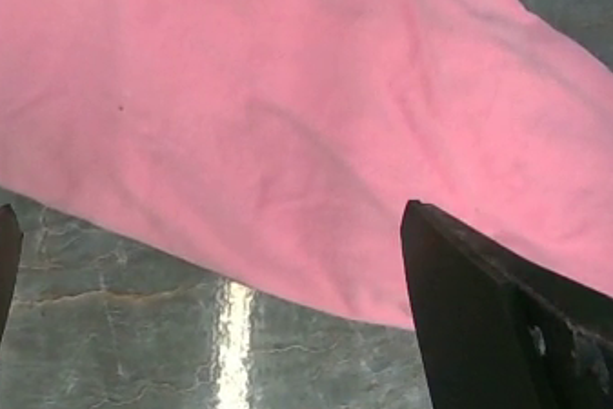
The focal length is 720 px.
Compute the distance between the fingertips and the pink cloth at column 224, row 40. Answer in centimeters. 17.8
